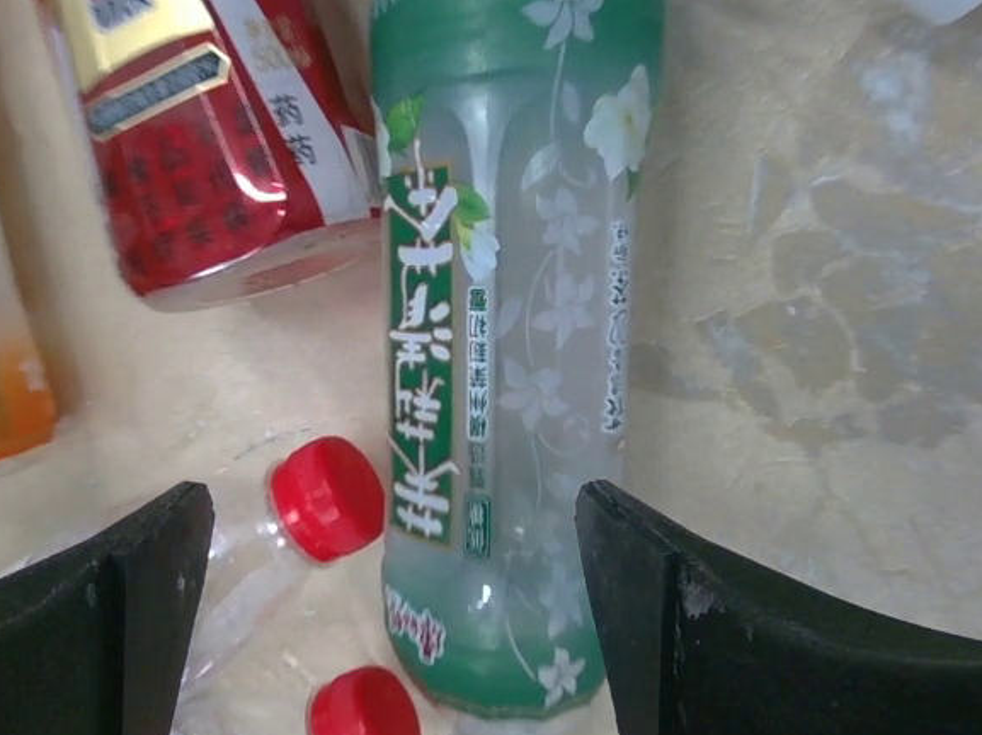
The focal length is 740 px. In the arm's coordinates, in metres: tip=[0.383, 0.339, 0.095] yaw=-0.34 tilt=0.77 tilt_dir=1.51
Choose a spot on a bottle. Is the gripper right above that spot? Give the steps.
Bottle: pixel (514, 82)
Going straight down, the gripper lands at: (414, 473)
Gap right in the image ≈ 0.023 m
Gap up in the image ≈ 0.080 m
Image right, in the arm's axes = (cos(yaw), sin(yaw)) = (cos(-0.34), sin(-0.34)) = (0.943, -0.333)
Image up, in the arm's axes = (-sin(yaw), cos(yaw)) = (0.333, 0.943)
Move = gap right * image right + gap up * image up = 0.023 * (0.943, -0.333) + 0.080 * (0.333, 0.943) = (0.048, 0.068) m
Goal = tip + move = (0.383, 0.339) + (0.048, 0.068) = (0.431, 0.407) m
Distance to move = sqrt(0.048^2 + 0.068^2) = 0.083 m
Lined up (within 0.02 m)? 0.083 >= 0.02, so no
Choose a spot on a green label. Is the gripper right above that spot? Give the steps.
Green label: pixel (419, 189)
Going straight down, the gripper lands at: (414, 473)
Gap right in the image ≈ 0.002 m
Gap up in the image ≈ 0.062 m
Image right, in the arm's axes = (cos(yaw), sin(yaw)) = (cos(-0.34), sin(-0.34)) = (0.943, -0.333)
Image up, in the arm's axes = (-sin(yaw), cos(yaw)) = (0.333, 0.943)
Move = gap right * image right + gap up * image up = 0.002 * (0.943, -0.333) + 0.062 * (0.333, 0.943) = (0.023, 0.058) m
Goal = tip + move = (0.383, 0.339) + (0.023, 0.058) = (0.406, 0.397) m
Distance to move = sqrt(0.023^2 + 0.058^2) = 0.062 m
Lined up (within 0.02 m)? 0.062 >= 0.02, so no
